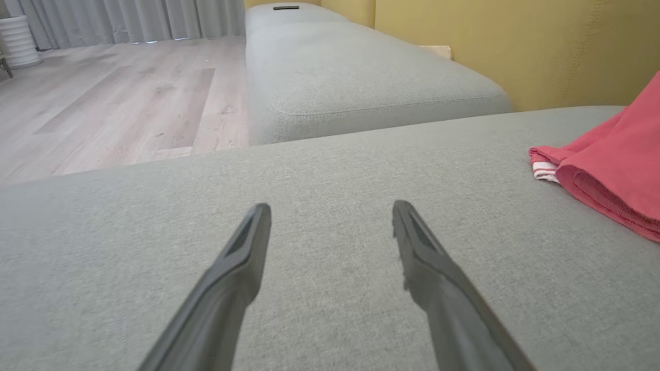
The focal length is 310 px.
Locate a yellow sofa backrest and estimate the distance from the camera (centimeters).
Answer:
(526, 19), 66.3 centimeters

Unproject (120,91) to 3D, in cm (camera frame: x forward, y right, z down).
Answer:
(178.2, -123.4, -55.6)

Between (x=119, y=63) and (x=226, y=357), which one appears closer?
(x=226, y=357)

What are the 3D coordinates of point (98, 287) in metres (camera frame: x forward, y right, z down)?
(0.201, -0.154, 0.068)

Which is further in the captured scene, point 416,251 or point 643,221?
point 643,221

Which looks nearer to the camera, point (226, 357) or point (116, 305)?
point (226, 357)

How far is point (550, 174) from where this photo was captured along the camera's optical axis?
286 mm

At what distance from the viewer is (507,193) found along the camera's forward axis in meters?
0.269

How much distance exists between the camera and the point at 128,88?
182.2 cm

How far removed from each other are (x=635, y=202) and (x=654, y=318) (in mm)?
92

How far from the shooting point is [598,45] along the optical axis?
1.855 feet

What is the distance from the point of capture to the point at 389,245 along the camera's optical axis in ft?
0.732

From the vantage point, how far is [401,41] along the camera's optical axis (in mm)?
1026

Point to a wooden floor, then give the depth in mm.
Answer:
(115,101), 1634 mm

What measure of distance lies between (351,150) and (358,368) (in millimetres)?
239

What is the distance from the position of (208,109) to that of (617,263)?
1.588 metres

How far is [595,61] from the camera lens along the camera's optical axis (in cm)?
58.1

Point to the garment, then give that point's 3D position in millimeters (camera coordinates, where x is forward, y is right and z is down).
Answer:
(658, 165), at (243, 273, -17)

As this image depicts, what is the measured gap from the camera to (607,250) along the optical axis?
215 mm

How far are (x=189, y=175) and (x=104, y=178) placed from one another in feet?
0.320
